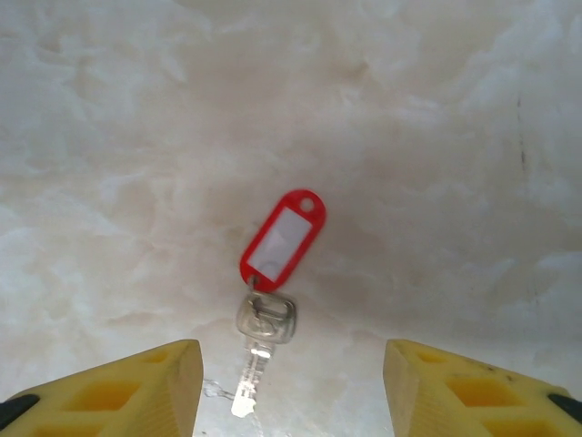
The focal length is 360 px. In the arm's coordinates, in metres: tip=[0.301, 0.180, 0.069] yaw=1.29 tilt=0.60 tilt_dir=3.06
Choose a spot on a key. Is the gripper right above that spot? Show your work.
Key: at (265, 320)
Spot straight below the gripper: (311, 324)
Error right in the image: about -0.020 m
Error up in the image: about 0.000 m
Image right, in the arm's axes = (cos(yaw), sin(yaw)) = (cos(1.29), sin(1.29)) = (0.277, 0.961)
Image up, in the arm's axes = (-sin(yaw), cos(yaw)) = (-0.961, 0.277)
Move = error right * image right + error up * image up = -0.020 * (0.277, 0.961) + 0.000 * (-0.961, 0.277) = (-0.006, -0.019) m
New position = tip + move = (0.301, 0.180) + (-0.006, -0.019) = (0.295, 0.161) m
Distance to move = sqrt((-0.006)^2 + (-0.019)^2) = 0.01992 m
Lined up (within 0.02 m)? 0.01992 < 0.02, so yes
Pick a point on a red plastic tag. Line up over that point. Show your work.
Red plastic tag: at (282, 238)
Spot straight below the gripper: (311, 324)
Error right in the image: about -0.012 m
Error up in the image: about 0.036 m
Image right, in the arm's axes = (cos(yaw), sin(yaw)) = (cos(1.29), sin(1.29)) = (0.277, 0.961)
Image up, in the arm's axes = (-sin(yaw), cos(yaw)) = (-0.961, 0.277)
Move = error right * image right + error up * image up = -0.012 * (0.277, 0.961) + 0.036 * (-0.961, 0.277) = (-0.038, -0.002) m
New position = tip + move = (0.301, 0.180) + (-0.038, -0.002) = (0.263, 0.178) m
Distance to move = sqrt((-0.038)^2 + (-0.002)^2) = 0.038 m
Lined up before the move (within 0.02 m)? 0.038 >= 0.02, so no
